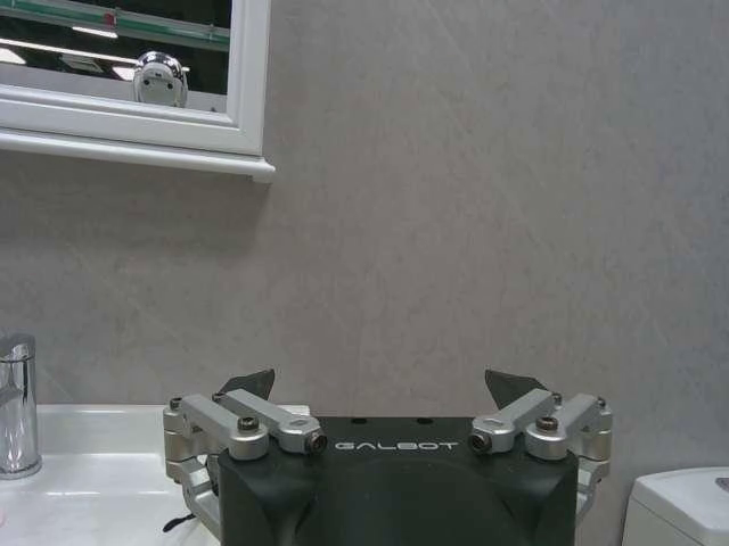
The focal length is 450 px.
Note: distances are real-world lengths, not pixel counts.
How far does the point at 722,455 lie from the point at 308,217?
0.897 metres

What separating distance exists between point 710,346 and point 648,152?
375 mm

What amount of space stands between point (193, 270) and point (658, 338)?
0.785 meters

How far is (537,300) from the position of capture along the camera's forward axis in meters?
0.723

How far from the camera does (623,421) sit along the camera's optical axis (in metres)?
0.780

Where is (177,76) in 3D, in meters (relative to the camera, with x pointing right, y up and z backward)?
(-0.231, 0.255, -0.568)

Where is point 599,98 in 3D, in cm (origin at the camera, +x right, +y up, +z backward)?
(38.1, 27.9, -69.4)

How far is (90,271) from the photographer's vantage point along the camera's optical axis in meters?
0.631

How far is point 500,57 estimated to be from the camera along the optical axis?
0.655 meters

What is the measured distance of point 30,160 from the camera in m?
0.584

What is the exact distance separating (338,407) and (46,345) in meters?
0.435

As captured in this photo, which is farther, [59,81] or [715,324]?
[715,324]

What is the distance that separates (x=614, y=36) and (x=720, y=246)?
409 millimetres

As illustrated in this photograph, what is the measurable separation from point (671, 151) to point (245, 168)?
2.258ft

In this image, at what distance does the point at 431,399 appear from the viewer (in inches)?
28.53

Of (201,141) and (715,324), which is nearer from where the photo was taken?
(201,141)

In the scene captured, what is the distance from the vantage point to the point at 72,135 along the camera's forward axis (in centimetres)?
50.9

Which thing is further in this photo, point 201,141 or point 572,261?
point 572,261

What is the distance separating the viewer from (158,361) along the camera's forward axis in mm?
661

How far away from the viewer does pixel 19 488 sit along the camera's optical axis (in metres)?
0.555

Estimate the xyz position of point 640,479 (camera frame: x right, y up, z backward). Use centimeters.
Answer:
(50.6, -36.5, -78.7)
